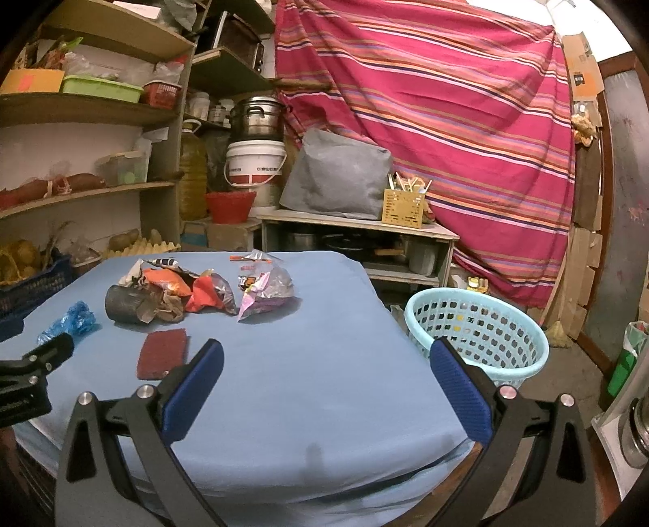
The distance from the camera to the point at (263, 216) is 93.9 cm.
Between the point at (343, 142) and the pale blue perforated basket seen at (479, 332), the object deeper in the scene is the point at (343, 142).
The actual distance between the pale blue perforated basket seen at (479, 332) and the point at (394, 388) is close to 30.2 cm.
